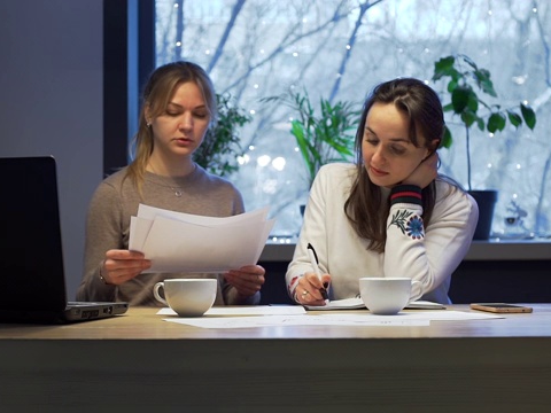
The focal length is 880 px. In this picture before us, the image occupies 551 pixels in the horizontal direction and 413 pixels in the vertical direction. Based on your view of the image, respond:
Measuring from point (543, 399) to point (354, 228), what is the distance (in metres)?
1.19

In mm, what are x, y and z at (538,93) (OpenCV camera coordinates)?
(1069, -459, 3591)

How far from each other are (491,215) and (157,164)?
4.44 feet

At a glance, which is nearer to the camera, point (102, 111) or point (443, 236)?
point (443, 236)

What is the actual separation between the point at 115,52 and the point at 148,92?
982 millimetres

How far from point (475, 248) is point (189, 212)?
1186 mm

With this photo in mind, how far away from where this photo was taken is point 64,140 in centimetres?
330

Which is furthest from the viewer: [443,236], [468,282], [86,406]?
[468,282]

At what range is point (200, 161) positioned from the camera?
3309mm

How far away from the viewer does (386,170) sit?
2.10 metres

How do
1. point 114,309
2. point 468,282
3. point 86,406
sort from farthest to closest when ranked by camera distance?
1. point 468,282
2. point 114,309
3. point 86,406

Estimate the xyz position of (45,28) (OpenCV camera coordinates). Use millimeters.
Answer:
(-884, -686, 3335)

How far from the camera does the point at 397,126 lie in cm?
213

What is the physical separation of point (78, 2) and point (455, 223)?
6.16 ft

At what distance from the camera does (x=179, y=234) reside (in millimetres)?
1688

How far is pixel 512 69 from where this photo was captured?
359cm

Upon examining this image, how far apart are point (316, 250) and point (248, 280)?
272 millimetres

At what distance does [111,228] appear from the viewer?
2245 millimetres

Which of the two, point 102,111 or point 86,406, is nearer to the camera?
point 86,406

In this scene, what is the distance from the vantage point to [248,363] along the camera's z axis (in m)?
1.05

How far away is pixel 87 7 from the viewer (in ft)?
10.9

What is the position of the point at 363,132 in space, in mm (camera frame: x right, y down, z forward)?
(223, -188, 2234)

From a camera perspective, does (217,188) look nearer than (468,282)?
Yes
